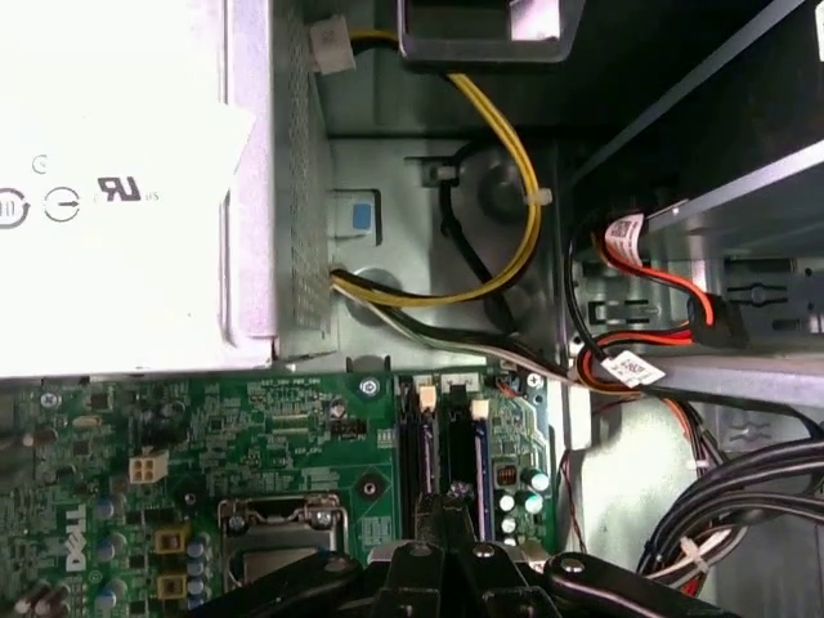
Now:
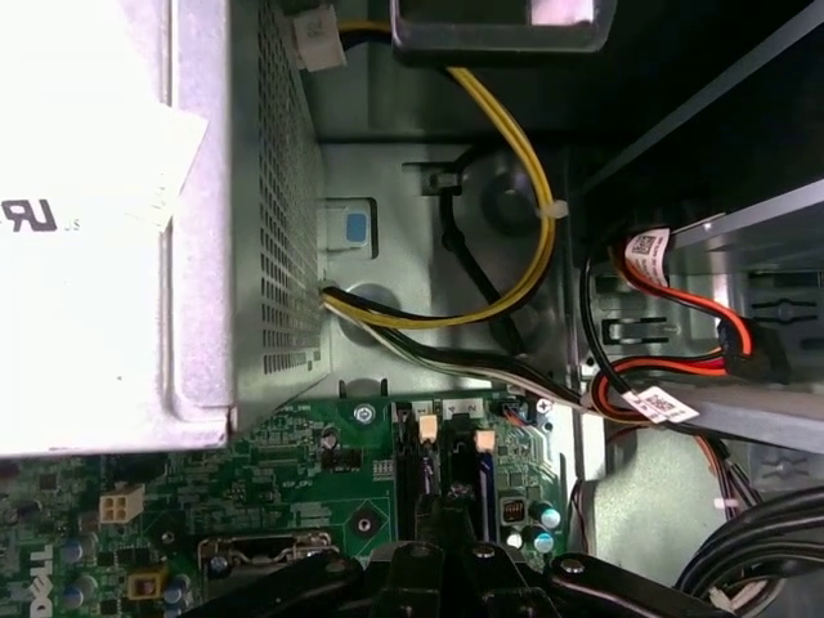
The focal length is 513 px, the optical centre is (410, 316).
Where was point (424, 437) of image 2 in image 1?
[424, 406]
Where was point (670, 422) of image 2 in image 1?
[643, 386]
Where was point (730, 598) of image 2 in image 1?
[698, 545]
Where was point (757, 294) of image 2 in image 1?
[733, 278]
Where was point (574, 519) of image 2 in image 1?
[563, 486]
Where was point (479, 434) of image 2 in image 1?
[474, 404]
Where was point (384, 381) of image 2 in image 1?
[387, 358]
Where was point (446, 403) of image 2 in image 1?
[444, 378]
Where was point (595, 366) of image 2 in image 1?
[581, 343]
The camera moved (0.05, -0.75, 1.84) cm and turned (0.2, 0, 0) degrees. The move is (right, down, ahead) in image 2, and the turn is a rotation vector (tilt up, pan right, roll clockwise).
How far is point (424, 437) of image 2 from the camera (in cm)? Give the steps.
Same point in image 1: (424, 406)
Lens distortion: small
Without the rotation = (424, 406) rotated by (-0.2, 0, 0) degrees = (424, 408)
Parallax in y = 408 - 437 = -29 px
Pixels from centre = 408 - 316 = 92 px
Depth = (focal length · move down - pixels from centre · move ahead) / parallax = (513 · (-0.75) - 92 · 1.84) / (-29) = (-384.75 - 169.28) / (-29) = -554.03 / (-29) = 19.1 cm
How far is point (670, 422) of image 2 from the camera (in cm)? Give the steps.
Same point in image 1: (643, 386)
Lens distortion: small
Without the rotation = (643, 386) rotated by (-0.2, 0, 0) degrees = (643, 388)
Parallax in y = 388 - 422 = -34 px
Pixels from centre = 388 - 316 = 72 px
Depth = (focal length · move down - pixels from centre · move ahead) / parallax = (513 · (-0.75) - 72 · 1.84) / (-34) = (-384.75 - 132.48) / (-34) = -517.23 / (-34) = 15.2 cm
